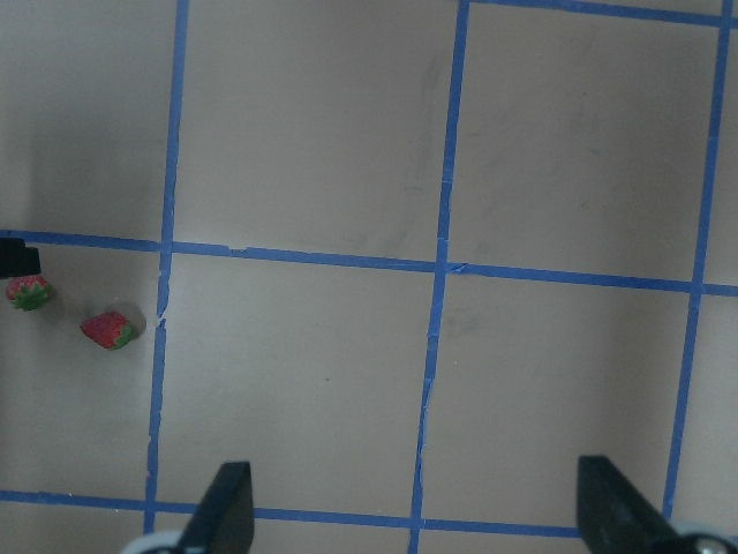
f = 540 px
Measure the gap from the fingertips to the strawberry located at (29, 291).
41.2 centimeters
